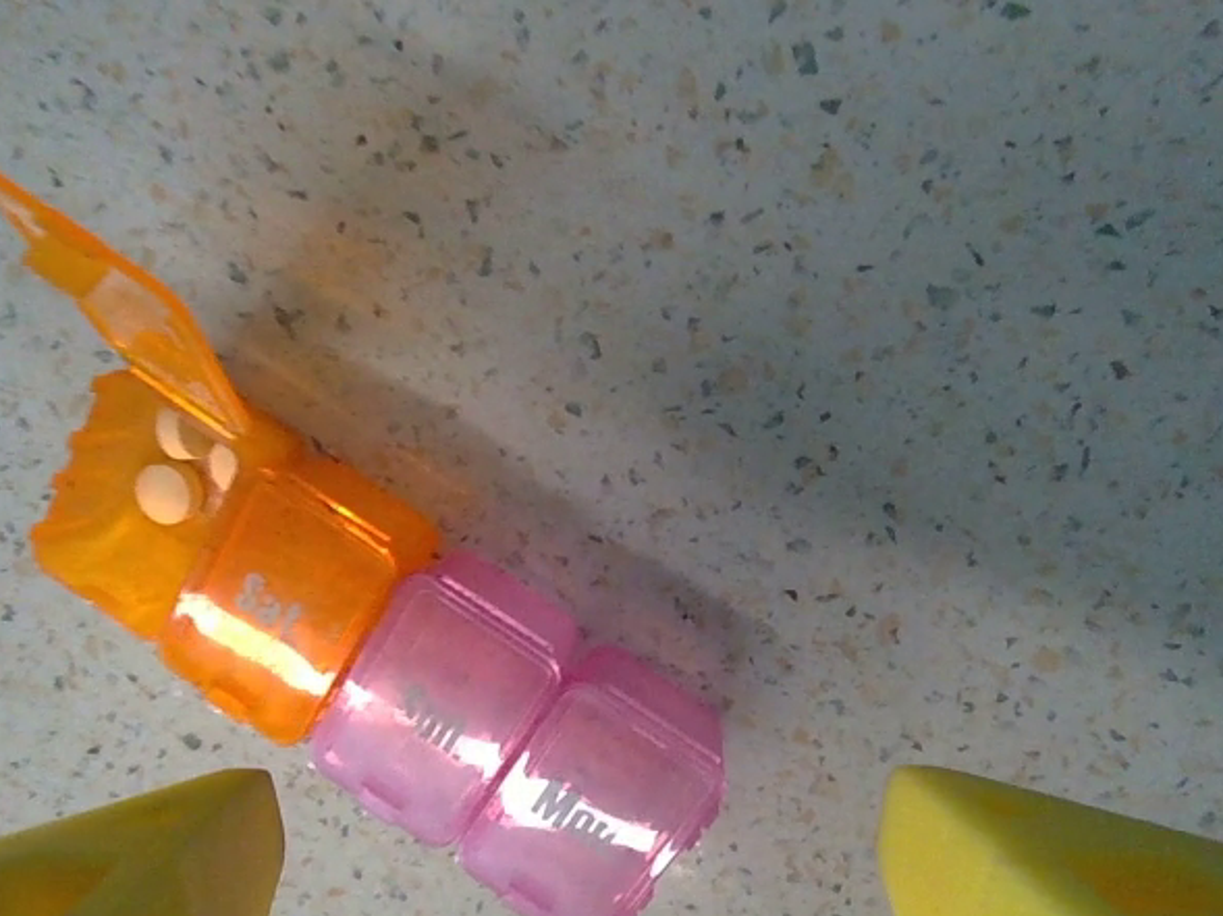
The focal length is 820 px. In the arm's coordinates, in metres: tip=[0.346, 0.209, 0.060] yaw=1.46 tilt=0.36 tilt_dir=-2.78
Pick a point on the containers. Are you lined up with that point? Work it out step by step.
Containers: pixel (418, 707)
Going straight down, the gripper lands at: (607, 717)
Offset right in the picture ≈ -0.028 m
Offset up in the picture ≈ 0.000 m
Picture right, in the arm's axes = (cos(yaw), sin(yaw)) = (cos(1.46), sin(1.46)) = (0.111, 0.994)
Picture up, in the arm's axes = (-sin(yaw), cos(yaw)) = (-0.994, 0.111)
Move = offset right * picture right + offset up * picture up = -0.028 * (0.111, 0.994) + 0.000 * (-0.994, 0.111) = (-0.003, -0.028) m
Target = tip + move = (0.346, 0.209) + (-0.003, -0.028) = (0.343, 0.181) m
Distance to move = sqrt((-0.003)^2 + (-0.028)^2) = 0.028 m
Lined up (within 0.02 m)? 0.028 >= 0.02, so no
